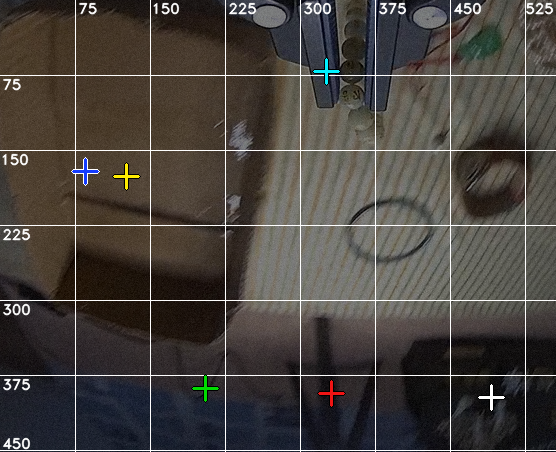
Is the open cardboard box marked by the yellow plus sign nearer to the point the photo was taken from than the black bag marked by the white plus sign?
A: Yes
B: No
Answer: A
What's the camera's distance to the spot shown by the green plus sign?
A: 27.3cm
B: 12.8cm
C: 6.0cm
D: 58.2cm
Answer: D
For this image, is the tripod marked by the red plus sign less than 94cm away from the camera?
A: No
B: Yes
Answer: B
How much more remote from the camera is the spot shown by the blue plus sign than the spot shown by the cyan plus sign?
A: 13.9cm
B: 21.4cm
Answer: B
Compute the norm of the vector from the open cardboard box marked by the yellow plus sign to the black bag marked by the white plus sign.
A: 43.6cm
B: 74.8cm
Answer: A
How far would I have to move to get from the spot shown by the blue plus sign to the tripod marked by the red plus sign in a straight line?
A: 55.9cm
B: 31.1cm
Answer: B
